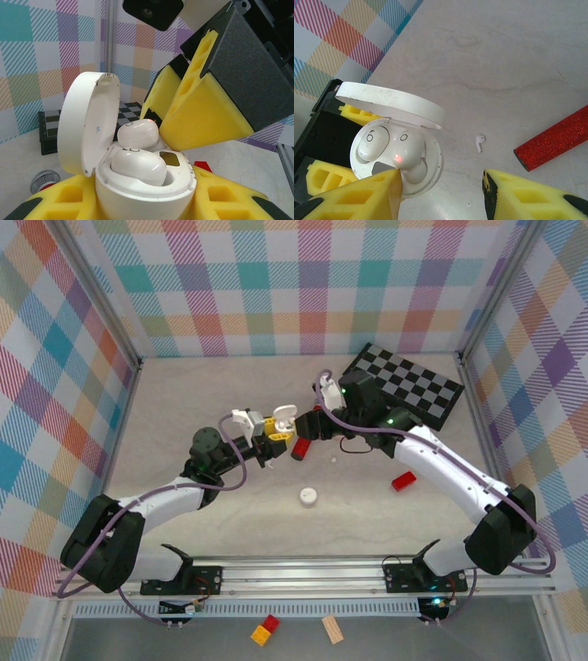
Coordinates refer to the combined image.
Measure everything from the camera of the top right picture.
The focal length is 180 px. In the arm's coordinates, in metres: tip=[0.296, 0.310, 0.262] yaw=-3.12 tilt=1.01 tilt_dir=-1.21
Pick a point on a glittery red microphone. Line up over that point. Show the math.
Glittery red microphone: pixel (551, 142)
Spot straight below the gripper: (441, 178)
Gap right in the image ≈ 0.067 m
Gap up in the image ≈ 0.063 m
Image right, in the arm's axes = (cos(yaw), sin(yaw)) = (cos(-3.12), sin(-3.12)) = (-1.000, -0.022)
Image up, in the arm's axes = (-sin(yaw), cos(yaw)) = (0.022, -1.000)
Move = gap right * image right + gap up * image up = 0.067 * (-1.000, -0.022) + 0.063 * (0.022, -1.000) = (-0.066, -0.064) m
New position = tip + move = (0.296, 0.310) + (-0.066, -0.064) = (0.230, 0.246) m
Distance to move = sqrt((-0.066)^2 + (-0.064)^2) = 0.092 m
Lined up to begin with (within 0.02 m)? 0.092 >= 0.02, so no
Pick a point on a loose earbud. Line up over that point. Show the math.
Loose earbud: pixel (479, 142)
Spot straight below the gripper: (441, 178)
Gap right in the image ≈ -0.045 m, ignoring height (the point only appears right of the landing spot because of the viewpoint)
Gap up in the image ≈ 0.088 m
Image right, in the arm's axes = (cos(yaw), sin(yaw)) = (cos(-3.12), sin(-3.12)) = (-1.000, -0.022)
Image up, in the arm's axes = (-sin(yaw), cos(yaw)) = (0.022, -1.000)
Move = gap right * image right + gap up * image up = -0.045 * (-1.000, -0.022) + 0.088 * (0.022, -1.000) = (0.047, -0.087) m
New position = tip + move = (0.296, 0.310) + (0.047, -0.087) = (0.343, 0.223) m
Distance to move = sqrt(0.047^2 + (-0.087)^2) = 0.099 m
Lined up to begin with (within 0.02 m)? 0.099 >= 0.02, so no
